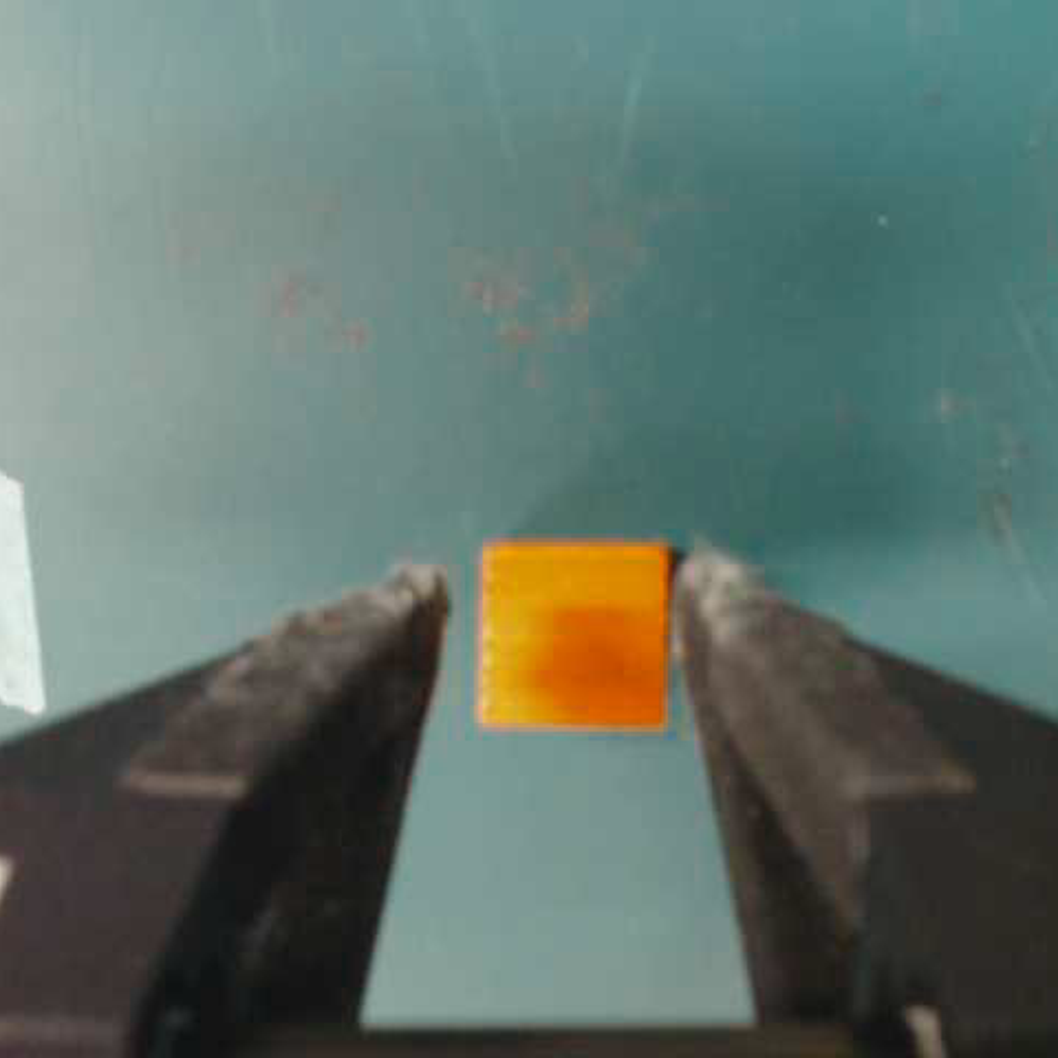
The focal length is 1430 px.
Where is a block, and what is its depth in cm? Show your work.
Pixel: (578, 635)
Edge pixels: (573, 731), (576, 542)
Apparent span = √((576 − 573)² + (731 − 542)²) = 189 px
Real span ≈ 2.5 cm
Depth = focal length × real span ÷ apparent span = 1430 × 2.5 ÷ 189 = 18.9 cm
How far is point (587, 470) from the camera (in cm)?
21.4
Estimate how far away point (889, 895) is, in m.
0.091
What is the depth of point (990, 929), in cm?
7.8
